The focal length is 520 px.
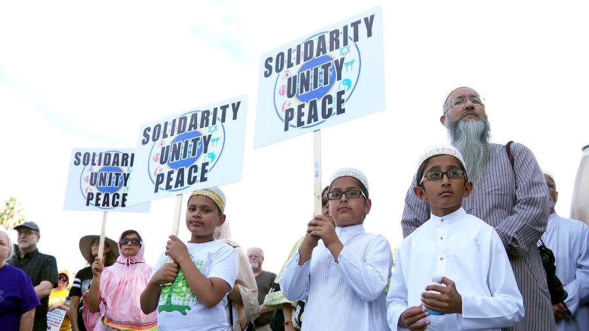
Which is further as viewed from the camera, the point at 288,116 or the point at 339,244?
the point at 288,116

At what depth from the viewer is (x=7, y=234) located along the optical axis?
5.20 m

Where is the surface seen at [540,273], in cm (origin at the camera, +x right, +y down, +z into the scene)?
(144, 63, 306)

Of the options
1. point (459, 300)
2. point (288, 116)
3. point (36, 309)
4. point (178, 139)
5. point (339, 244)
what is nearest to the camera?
point (459, 300)

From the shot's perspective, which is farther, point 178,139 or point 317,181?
point 178,139

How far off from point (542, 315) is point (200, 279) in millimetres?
2130

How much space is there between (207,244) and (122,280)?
235 cm

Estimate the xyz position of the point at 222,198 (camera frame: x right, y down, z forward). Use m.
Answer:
(-0.59, 0.27, 4.29)

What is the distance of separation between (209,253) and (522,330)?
7.04ft

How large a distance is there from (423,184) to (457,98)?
3.79 feet

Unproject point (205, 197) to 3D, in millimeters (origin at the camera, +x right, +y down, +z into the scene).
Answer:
(-703, 257, 4125)

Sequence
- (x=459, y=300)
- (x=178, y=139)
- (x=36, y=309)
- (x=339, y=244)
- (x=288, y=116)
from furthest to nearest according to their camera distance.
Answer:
(x=36, y=309) > (x=178, y=139) > (x=288, y=116) > (x=339, y=244) > (x=459, y=300)

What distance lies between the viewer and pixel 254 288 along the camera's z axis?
4777 mm

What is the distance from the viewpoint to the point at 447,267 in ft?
8.41

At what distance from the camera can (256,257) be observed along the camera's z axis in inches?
324

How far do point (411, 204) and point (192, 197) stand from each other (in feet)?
5.69

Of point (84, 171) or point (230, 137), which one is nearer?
point (230, 137)

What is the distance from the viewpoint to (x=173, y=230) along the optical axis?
163 inches

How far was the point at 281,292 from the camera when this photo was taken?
4309 millimetres

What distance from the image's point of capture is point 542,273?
3.10 meters

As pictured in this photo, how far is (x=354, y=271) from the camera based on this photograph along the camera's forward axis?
9.74 ft

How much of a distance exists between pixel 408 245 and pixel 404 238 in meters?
0.32

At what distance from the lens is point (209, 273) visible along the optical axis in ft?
12.3
